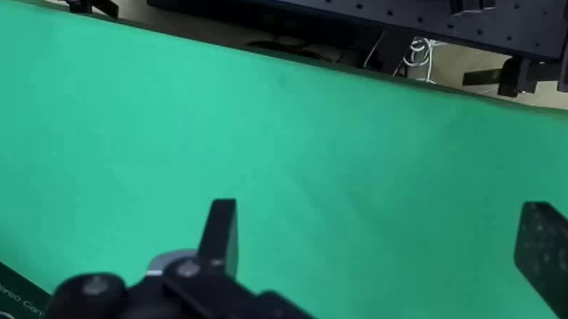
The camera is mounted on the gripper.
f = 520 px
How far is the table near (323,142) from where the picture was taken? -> Approx. 50.9 centimetres.
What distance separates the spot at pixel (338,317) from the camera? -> Approx. 53.3 centimetres.
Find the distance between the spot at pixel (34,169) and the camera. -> Approx. 49.1 centimetres.
